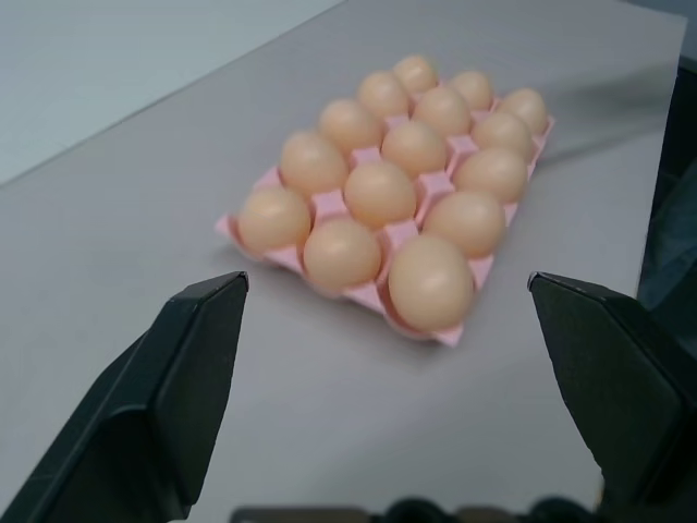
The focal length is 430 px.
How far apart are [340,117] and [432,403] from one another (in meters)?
0.18

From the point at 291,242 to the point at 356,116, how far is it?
0.10 meters

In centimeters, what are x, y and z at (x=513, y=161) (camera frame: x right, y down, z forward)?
(9.3, -5.8, 24.2)

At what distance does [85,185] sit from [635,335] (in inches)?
11.89

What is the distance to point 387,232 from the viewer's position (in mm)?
222

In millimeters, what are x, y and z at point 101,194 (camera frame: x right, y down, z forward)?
(-156, -44, 267)

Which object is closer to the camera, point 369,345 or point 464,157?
point 369,345

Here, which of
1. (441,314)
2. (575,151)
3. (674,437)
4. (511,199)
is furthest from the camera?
(575,151)

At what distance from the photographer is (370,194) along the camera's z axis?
226 millimetres

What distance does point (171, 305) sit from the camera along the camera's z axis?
0.08 metres

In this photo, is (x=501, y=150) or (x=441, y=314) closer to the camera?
(x=441, y=314)

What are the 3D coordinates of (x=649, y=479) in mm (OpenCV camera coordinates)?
(45, 33, 64)

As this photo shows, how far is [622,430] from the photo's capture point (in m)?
0.07

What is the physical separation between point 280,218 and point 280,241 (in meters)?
0.01

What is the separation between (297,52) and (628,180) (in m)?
0.31

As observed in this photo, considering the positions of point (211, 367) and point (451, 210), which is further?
point (451, 210)

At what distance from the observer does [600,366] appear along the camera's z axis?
7.6cm

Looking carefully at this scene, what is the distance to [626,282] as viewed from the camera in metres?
0.25

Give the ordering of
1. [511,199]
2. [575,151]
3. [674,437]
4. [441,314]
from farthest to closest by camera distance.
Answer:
1. [575,151]
2. [511,199]
3. [441,314]
4. [674,437]

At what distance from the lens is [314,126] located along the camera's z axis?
0.33 meters

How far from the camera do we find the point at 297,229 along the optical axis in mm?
215

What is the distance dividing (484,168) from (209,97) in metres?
0.23

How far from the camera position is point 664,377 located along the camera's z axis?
6.2cm
